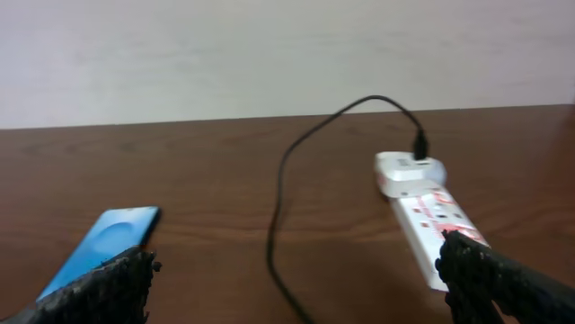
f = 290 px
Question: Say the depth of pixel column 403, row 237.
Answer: I'd say 31.7 centimetres.

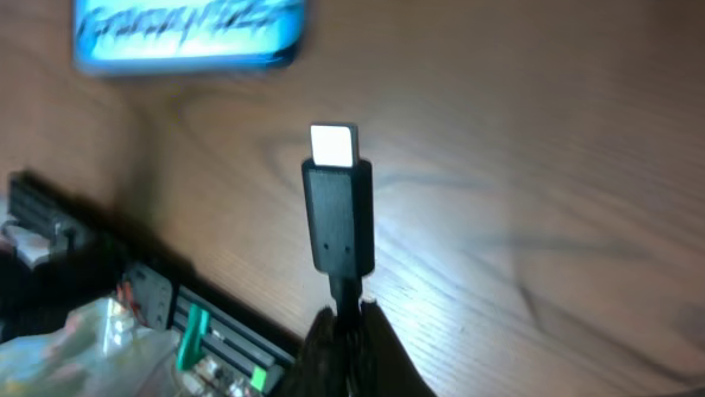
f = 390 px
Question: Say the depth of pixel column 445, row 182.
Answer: I'd say 28.8 centimetres.

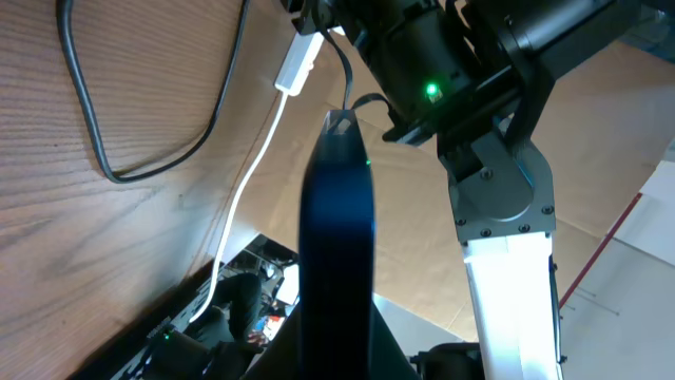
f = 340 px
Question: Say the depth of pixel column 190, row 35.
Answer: I'd say 25.1 centimetres.

